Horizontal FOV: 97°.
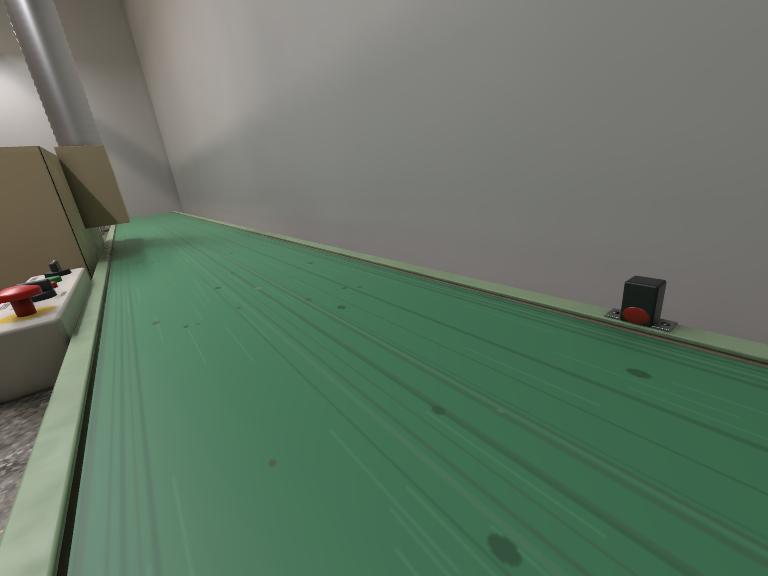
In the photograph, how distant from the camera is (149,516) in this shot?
15.7cm

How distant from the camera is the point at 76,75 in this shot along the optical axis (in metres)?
0.865

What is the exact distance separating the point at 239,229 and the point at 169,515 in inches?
43.81

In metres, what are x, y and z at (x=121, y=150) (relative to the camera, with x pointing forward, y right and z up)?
(2.750, -2.129, 1.115)

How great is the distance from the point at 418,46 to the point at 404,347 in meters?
0.483

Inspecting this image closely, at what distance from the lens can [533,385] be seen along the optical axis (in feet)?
0.717

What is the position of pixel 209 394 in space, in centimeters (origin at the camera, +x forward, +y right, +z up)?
(24.6, -12.7, -7.7)

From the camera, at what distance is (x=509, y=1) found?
39.8 centimetres

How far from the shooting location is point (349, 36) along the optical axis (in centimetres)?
63.8

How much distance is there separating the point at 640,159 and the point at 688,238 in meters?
0.090

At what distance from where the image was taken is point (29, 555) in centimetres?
13.9

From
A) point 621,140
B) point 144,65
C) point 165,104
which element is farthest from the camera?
point 144,65

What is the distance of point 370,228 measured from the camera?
2.490 ft

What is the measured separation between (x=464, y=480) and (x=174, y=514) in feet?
0.445

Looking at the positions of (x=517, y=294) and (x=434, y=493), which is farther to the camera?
(x=517, y=294)

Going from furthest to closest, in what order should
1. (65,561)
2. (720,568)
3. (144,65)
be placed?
(144,65)
(65,561)
(720,568)

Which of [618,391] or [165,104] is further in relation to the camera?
[165,104]

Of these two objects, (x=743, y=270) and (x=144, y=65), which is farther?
(x=144, y=65)

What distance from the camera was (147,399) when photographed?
0.248 m

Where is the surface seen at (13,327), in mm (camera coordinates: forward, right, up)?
(339, -370, -39)

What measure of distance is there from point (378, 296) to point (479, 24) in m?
0.372

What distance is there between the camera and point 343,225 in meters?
0.851

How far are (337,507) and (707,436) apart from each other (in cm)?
18.3
